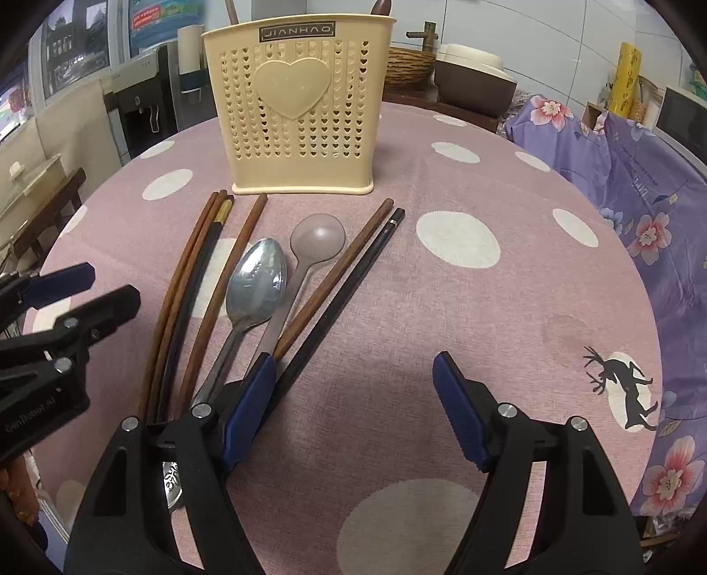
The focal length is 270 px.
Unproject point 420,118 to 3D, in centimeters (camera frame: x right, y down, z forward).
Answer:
(12.7, -31.8, 43.6)

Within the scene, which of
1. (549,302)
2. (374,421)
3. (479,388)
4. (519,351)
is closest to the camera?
(479,388)

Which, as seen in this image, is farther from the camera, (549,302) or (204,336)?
(549,302)

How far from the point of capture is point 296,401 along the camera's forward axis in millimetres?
117

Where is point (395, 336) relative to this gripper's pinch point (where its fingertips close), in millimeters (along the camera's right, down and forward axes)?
(21, -9, 14)

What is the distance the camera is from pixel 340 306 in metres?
0.15

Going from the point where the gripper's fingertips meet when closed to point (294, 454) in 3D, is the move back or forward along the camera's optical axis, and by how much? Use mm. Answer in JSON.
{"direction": "back", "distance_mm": 29}

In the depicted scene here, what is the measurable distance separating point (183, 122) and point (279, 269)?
0.90 meters

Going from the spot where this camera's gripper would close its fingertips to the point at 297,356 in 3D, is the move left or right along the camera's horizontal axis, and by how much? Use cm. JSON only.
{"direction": "left", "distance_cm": 3.0}

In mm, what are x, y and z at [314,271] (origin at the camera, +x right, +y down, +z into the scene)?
(-25, -9, 171)

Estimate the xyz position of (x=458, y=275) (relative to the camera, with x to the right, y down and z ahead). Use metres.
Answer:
(0.070, -0.007, 0.174)

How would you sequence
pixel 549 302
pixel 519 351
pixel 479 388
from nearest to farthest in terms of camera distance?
1. pixel 479 388
2. pixel 519 351
3. pixel 549 302

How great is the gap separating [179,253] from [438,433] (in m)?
0.21

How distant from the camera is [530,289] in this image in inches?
6.67

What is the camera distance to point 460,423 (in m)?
0.08

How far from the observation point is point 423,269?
0.18 meters

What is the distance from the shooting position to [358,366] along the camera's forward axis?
13.1 centimetres

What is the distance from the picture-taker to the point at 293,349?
0.14 metres

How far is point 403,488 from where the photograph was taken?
9.2cm

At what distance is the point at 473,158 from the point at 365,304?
295 millimetres

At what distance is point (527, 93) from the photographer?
59.9 cm

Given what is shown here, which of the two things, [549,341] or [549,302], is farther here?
[549,302]

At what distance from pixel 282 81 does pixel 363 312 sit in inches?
6.73

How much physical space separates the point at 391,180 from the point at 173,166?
29.1cm

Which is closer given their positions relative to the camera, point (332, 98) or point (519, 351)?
point (519, 351)

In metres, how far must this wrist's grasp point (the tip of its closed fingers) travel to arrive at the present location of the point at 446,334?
0.05

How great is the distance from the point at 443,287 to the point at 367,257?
52 mm
